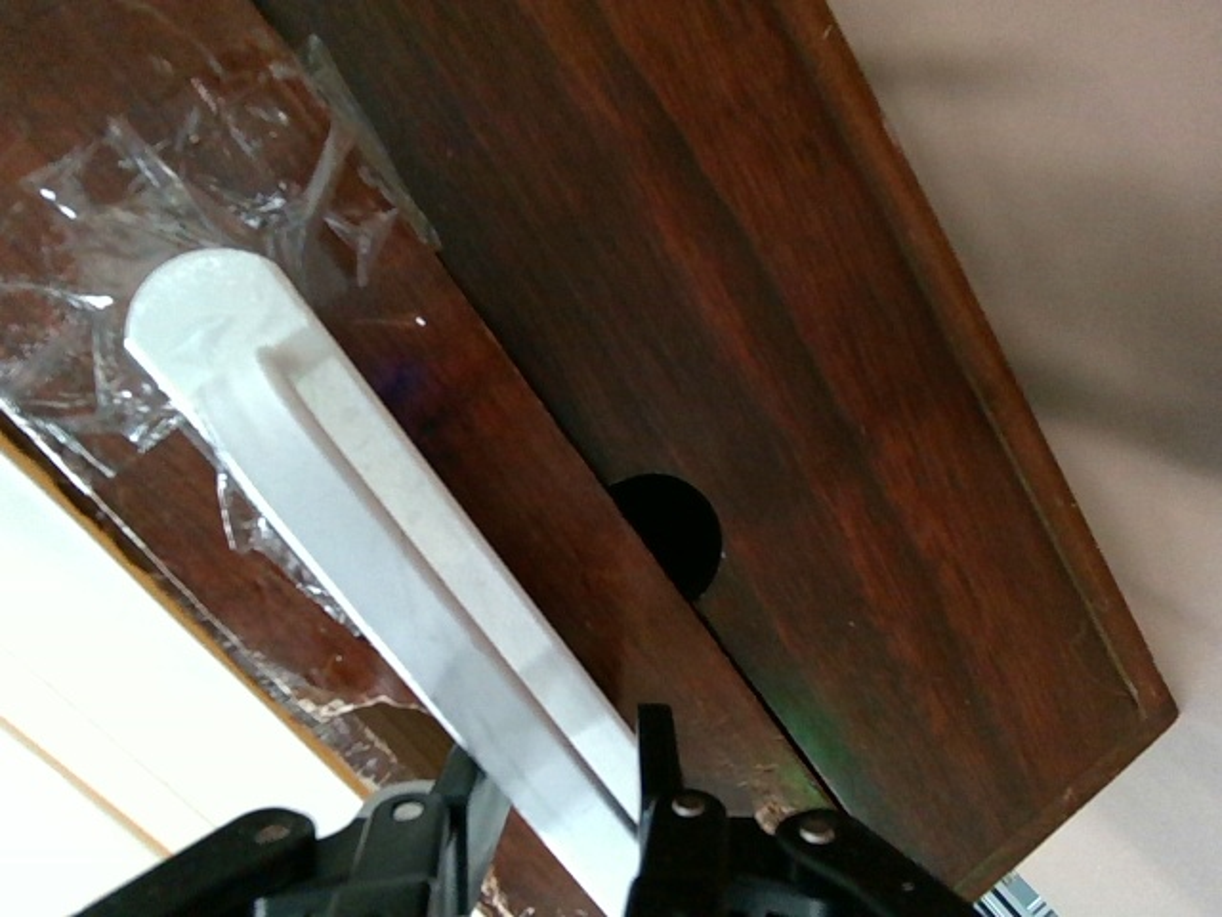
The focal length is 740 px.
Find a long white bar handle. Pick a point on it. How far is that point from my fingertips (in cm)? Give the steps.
Where the fingertips would meet: at (561, 706), depth ≈ 16.3 cm
Long white bar handle: at (361, 537), depth ≈ 12.2 cm
Ahead = object depth − fingertip depth = 12.2 − 16.3 = -4.1 cm
Right of the fingertips ≈ -3.0 cm
Down from the fingertips ≈ -4.1 cm
Straight-line distance = √(ahead² + right² + down²) = √((-4.1)² + (-3.0)² + (-4.1)²) = 6.5 cm
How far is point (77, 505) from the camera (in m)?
0.149
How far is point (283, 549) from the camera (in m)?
0.152
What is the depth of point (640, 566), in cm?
18.1
